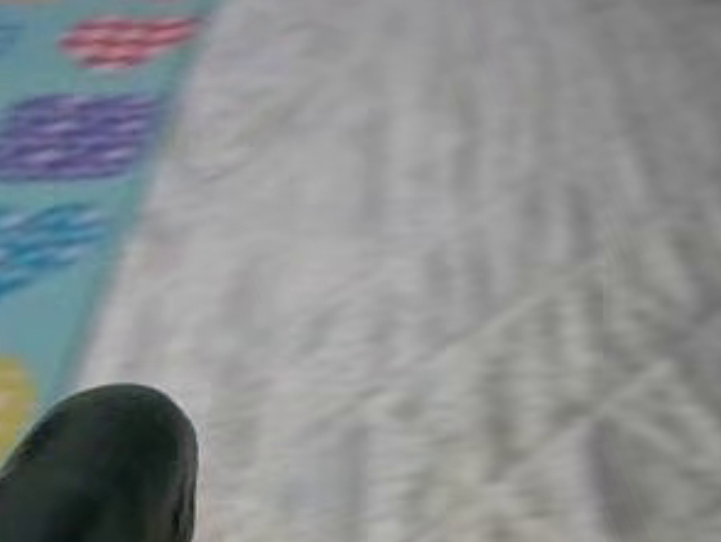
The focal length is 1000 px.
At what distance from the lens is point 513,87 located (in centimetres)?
85.2

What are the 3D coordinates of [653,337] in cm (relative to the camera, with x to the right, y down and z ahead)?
(17.6, 4.0, 58.6)

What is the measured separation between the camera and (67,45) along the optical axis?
3.132 feet

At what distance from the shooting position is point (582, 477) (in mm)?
501

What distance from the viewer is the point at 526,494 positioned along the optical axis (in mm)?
495

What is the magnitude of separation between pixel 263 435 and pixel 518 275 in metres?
0.20

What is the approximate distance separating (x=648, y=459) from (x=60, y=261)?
0.41 m

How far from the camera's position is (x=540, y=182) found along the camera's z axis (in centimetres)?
73.0

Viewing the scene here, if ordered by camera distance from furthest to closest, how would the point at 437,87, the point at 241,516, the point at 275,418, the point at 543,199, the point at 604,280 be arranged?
the point at 437,87
the point at 543,199
the point at 604,280
the point at 275,418
the point at 241,516

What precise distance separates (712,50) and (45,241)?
58.9 centimetres

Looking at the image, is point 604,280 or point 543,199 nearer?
point 604,280

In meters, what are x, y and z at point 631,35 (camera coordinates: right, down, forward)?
(0.250, -0.215, 0.923)

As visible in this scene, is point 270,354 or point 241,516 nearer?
point 241,516

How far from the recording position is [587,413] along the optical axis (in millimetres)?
538

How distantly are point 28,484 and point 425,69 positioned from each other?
83.1 cm

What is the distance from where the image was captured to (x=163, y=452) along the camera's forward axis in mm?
92

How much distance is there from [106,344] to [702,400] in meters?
0.35

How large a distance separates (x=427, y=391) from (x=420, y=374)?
1.5 centimetres

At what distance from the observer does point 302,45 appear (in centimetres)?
93.8

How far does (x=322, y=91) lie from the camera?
2.829 ft

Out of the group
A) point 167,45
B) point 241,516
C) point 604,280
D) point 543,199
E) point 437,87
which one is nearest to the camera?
point 241,516

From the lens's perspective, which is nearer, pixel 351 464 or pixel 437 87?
pixel 351 464

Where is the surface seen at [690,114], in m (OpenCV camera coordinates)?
(0.267, -0.126, 0.801)
